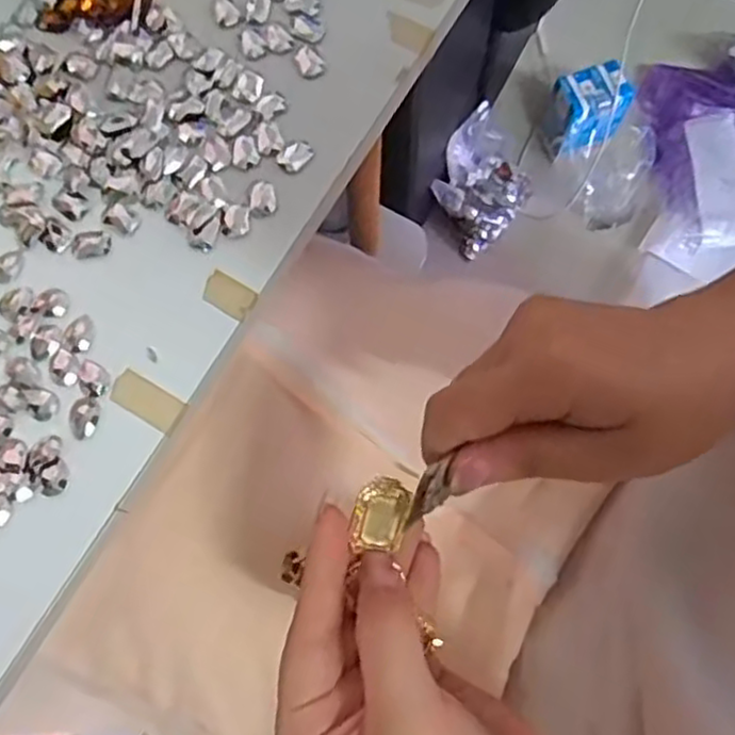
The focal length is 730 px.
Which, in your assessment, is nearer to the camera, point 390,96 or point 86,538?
point 86,538

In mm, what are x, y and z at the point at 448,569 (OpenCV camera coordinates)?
(42, 104, 375)

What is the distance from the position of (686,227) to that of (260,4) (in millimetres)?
629

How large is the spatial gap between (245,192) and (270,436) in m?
0.124

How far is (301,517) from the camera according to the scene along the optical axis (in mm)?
386

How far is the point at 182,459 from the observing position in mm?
362

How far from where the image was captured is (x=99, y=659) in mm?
399

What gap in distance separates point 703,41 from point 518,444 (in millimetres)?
957

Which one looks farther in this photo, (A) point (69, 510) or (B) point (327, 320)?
(B) point (327, 320)

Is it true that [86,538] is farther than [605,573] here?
No

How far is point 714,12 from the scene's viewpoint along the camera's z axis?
0.975 metres

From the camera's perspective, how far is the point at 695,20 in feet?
3.198

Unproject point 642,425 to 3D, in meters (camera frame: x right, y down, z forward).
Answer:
(0.089, 0.019, 0.235)

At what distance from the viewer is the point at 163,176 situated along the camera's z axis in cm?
34.0

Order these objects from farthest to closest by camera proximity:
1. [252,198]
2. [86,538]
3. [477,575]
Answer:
[477,575]
[252,198]
[86,538]

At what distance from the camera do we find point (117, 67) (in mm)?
359

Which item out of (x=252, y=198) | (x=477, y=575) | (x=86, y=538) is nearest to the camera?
(x=86, y=538)

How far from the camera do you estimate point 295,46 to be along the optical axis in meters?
0.362

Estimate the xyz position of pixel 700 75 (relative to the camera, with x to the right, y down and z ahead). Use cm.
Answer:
(42.2, -37.1, 92.2)

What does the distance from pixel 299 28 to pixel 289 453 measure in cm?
21.6

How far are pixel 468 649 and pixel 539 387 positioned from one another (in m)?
0.192

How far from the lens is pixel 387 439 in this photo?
0.397 metres

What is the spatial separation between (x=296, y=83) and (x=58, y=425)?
19.6cm
